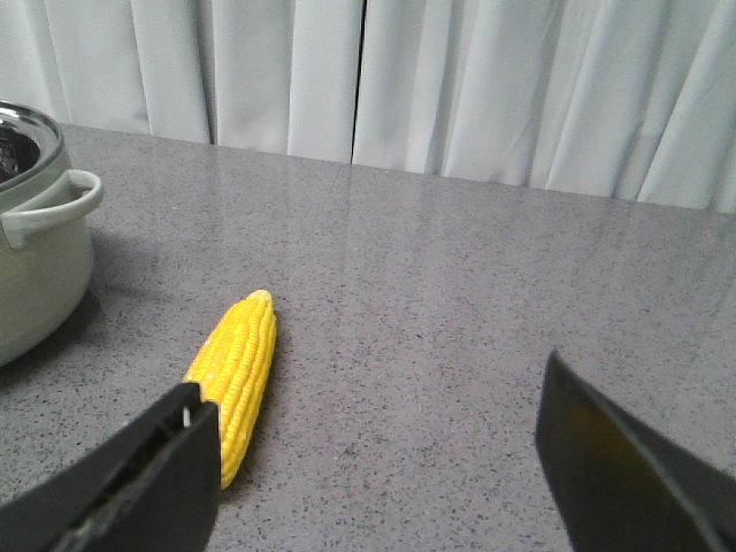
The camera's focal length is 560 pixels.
Would shoving the corn rightward bring it closer to the middle of the picture?
Answer: Yes.
Relative to the gripper, which way, left or right in the camera view, is the corn's sideways misalignment?
Answer: Left.
